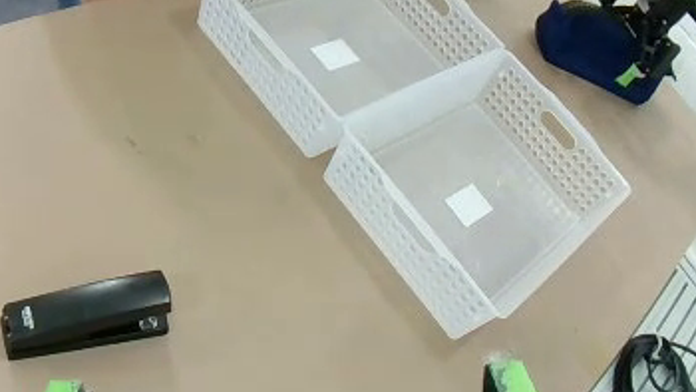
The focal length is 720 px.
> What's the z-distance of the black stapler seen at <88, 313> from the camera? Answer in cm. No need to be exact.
Around 47 centimeters.
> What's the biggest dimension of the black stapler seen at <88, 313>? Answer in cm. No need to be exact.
Around 12 centimeters.
